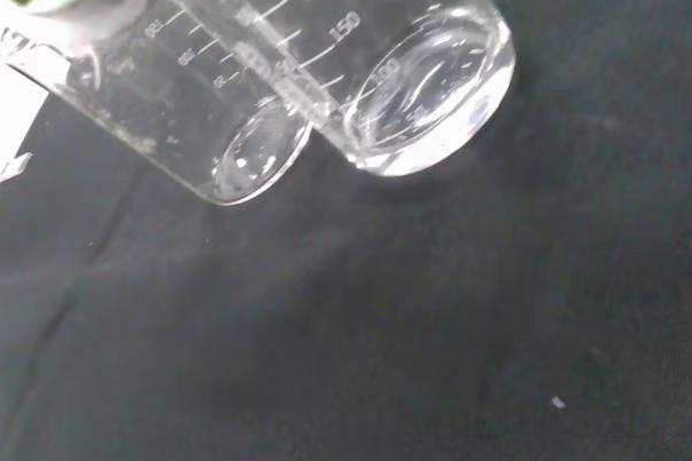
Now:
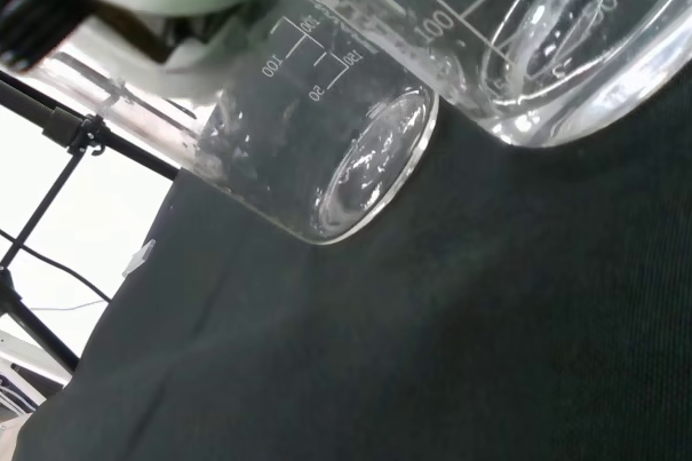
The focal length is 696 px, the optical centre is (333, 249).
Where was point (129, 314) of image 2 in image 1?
[10, 224]
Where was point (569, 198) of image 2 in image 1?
[392, 215]
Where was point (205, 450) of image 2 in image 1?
[118, 351]
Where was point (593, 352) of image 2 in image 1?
[393, 312]
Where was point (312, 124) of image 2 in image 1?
[220, 115]
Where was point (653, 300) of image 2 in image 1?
[426, 287]
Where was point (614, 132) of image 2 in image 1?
[422, 177]
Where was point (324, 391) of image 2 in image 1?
[222, 317]
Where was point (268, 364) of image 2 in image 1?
[173, 292]
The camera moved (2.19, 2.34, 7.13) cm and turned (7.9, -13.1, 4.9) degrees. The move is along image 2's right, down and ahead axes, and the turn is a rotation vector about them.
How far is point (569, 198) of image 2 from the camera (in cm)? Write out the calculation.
Match in image 1: (392, 215)
Lens distortion: small
Corrected for the turn = (392, 215) rotated by (-7.9, 13.1, -4.9) degrees = (560, 300)
Shift in y = 300 - 198 = 102 px
Pixels from centre = 300 - 249 = 51 px
Depth = (focal length × move down - pixels from centre × move ahead) / shift = (696 × 2.34 - 51 × 7.13) / 102 = (1628.64 - 363.63) / 102 = 1265.01 / 102 = 12.4 cm
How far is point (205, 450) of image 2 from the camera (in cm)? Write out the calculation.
Match in image 1: (118, 351)
Lens distortion: small
Corrected for the turn = (118, 351) rotated by (-7.9, 13.1, -4.9) degrees = (293, 457)
Shift in x = 293 - 205 = 88 px
Pixels from centre = 293 - 333 = -40 px
Depth = (focal length × move right - pixels from centre × move ahead) / shift = (696 × 2.19 - (-40) × 7.13) / 88 = (1524.24 - (-285.2)) / 88 = 1809.44 / 88 = 20.6 cm
